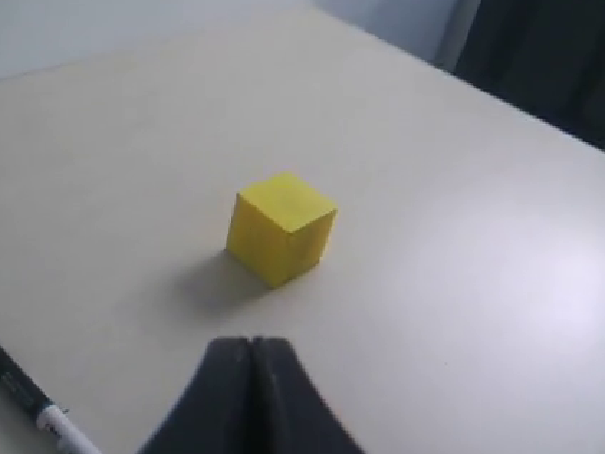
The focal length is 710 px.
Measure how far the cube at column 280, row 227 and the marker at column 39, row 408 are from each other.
8.3 inches
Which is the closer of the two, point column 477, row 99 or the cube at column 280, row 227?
the cube at column 280, row 227
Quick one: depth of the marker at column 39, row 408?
16.6 inches
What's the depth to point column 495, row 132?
33.7 inches
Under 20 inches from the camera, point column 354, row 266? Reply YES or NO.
NO
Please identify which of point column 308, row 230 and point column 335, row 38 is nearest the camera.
point column 308, row 230
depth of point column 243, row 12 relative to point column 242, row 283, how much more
15.0 inches
